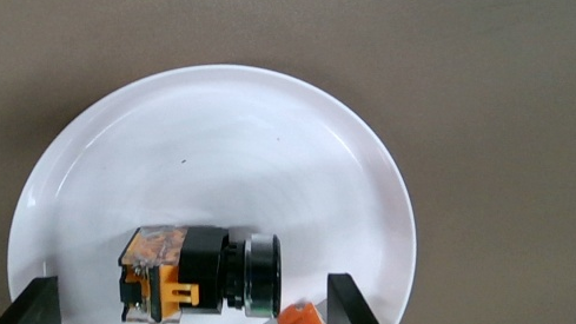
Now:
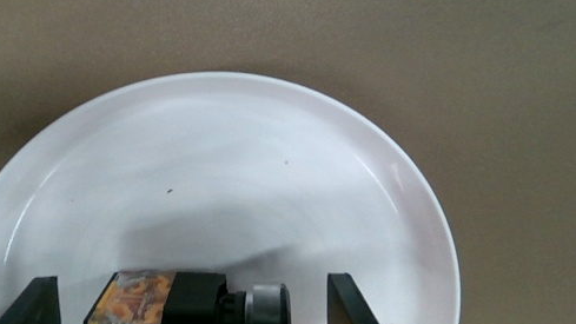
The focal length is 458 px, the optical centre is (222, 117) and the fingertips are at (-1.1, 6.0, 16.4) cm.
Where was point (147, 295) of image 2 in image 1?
[166, 242]
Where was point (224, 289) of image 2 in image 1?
[227, 239]
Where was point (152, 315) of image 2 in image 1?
[171, 255]
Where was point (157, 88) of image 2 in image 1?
[174, 78]
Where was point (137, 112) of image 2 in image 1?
[158, 97]
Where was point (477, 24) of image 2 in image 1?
[433, 29]
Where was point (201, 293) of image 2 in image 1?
[209, 240]
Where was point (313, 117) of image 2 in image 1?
[301, 102]
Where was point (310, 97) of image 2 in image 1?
[298, 86]
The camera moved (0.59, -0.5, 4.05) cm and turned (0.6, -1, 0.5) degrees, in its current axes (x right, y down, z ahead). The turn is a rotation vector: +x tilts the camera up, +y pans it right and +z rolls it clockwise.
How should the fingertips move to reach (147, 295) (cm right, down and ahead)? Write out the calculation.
Match in image 1: (166, 242)
Lens distortion: small
Corrected for the turn = (166, 242) rotated by (-0.6, 1, -0.5) degrees = (175, 247)
Shift in y = 247 − 295 = -48 px
Pixels from centre = 247 − 117 = 130 px
Depth = (focal length × move down − pixels from centre × move ahead) / shift = (458 × (-0.5) − 130 × 4.05) / (-48) = (-229 − 526.5) / (-48) = -755.5 / (-48) = 15.7 cm
Right of the camera = (x − centre x) × depth / focal length = (147 − 222) × 15.7 / 458 = -2.6 cm
Down from the camera = (y − centre y) × depth / focal length = (295 − 117) × 15.7 / 458 = 6.1 cm
Offset = (right, down, depth) − fingertips = (-2.6, 6.1, 15.7) − (-1.1, 6.0, 16.4) = (-1.5, 0.1, -0.7) cm
Would the fingertips close on that exact spot? yes
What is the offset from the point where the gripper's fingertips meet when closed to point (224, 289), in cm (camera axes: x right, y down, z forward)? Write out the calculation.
Match in image 1: (227, 239)
Lens distortion: small
Corrected for the turn = (227, 239) rotated by (-0.6, 1, -0.5) degrees = (236, 244)
Shift in y = 244 − 289 = -45 px
Pixels from centre = 244 − 117 = 127 px
Depth = (focal length × move down − pixels from centre × move ahead) / shift = (458 × (-0.5) − 127 × 4.05) / (-45) = (-229 − 514.35) / (-45) = -743.35 / (-45) = 16.5 cm
Right of the camera = (x − centre x) × depth / focal length = (224 − 222) × 16.5 / 458 = 0.1 cm
Down from the camera = (y − centre y) × depth / focal length = (289 − 117) × 16.5 / 458 = 6.2 cm
Offset = (right, down, depth) − fingertips = (0.1, 6.2, 16.5) − (-1.1, 6.0, 16.4) = (1.2, 0.2, 0.1) cm
Would the fingertips close on that exact spot? yes
